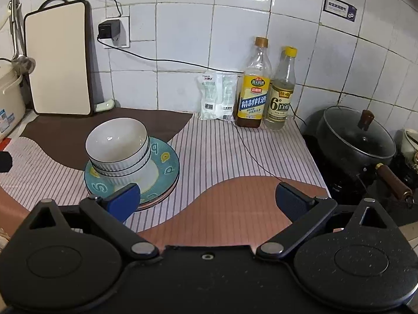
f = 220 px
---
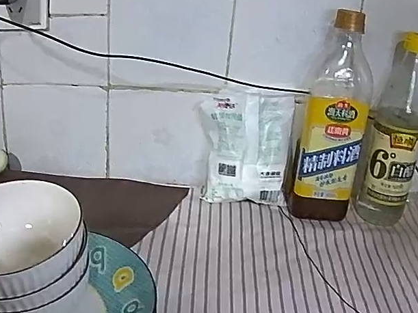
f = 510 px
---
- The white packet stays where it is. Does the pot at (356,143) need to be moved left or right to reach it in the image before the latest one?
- Left
